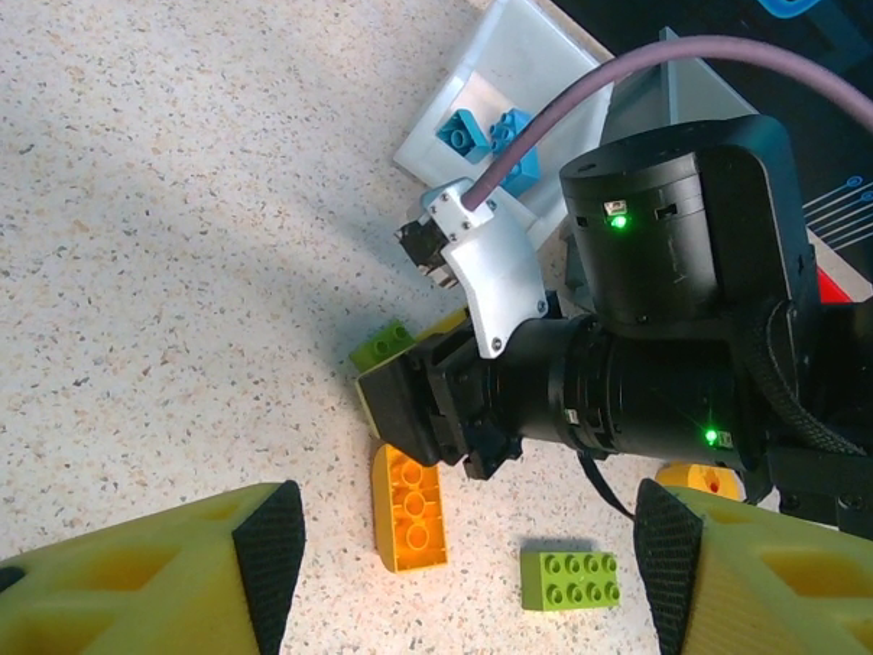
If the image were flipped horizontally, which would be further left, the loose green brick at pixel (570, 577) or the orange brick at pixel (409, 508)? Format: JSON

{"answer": "the loose green brick"}

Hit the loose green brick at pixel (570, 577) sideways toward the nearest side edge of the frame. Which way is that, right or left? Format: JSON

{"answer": "right"}

